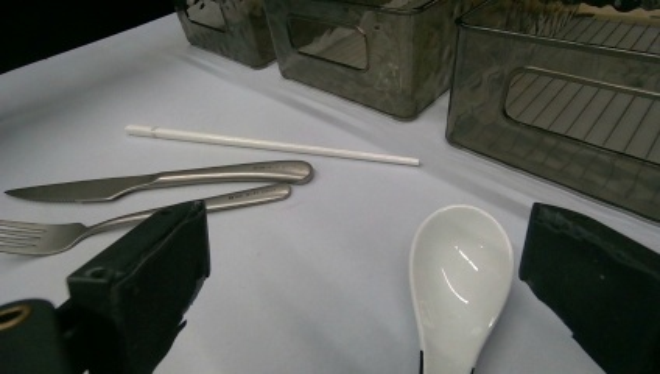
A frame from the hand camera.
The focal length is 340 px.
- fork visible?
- yes
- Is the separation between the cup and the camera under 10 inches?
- This photo doesn't show any cup.
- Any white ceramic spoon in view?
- yes
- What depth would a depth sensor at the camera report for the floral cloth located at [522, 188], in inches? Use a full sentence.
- There isn't a floral cloth in this view.
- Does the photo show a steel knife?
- yes
